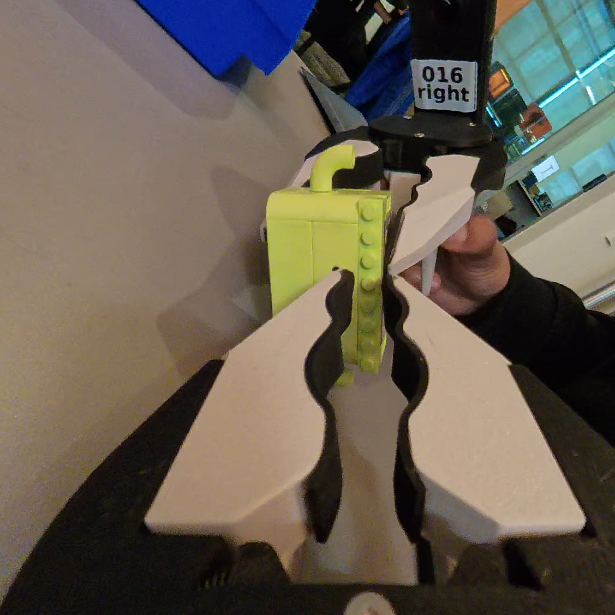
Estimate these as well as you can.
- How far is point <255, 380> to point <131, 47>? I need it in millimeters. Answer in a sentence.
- It's about 224mm.
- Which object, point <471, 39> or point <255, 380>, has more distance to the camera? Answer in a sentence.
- I think point <471, 39>.
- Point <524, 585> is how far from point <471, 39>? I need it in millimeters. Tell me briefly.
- approx 256mm
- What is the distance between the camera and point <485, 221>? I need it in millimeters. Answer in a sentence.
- The depth is 223mm.
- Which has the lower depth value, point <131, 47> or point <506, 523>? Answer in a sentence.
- It's point <506, 523>.
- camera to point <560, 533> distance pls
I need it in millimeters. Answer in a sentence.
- I'd estimate 57mm.
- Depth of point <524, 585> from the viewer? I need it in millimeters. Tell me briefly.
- About 55mm from the camera.
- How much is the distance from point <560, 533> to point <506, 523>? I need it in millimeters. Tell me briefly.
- Straight line: 8mm.
